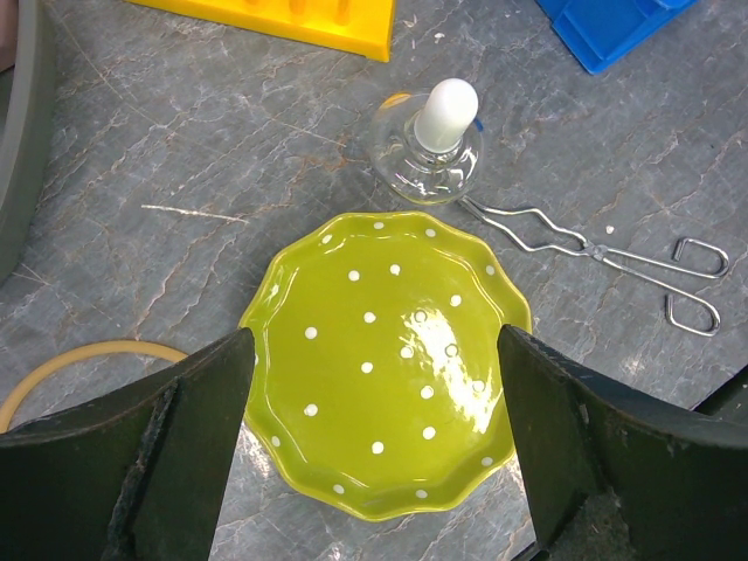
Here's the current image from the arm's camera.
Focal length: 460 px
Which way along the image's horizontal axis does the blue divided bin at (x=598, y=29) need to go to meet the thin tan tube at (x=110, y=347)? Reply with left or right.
left

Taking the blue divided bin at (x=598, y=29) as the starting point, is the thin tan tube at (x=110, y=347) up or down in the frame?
down

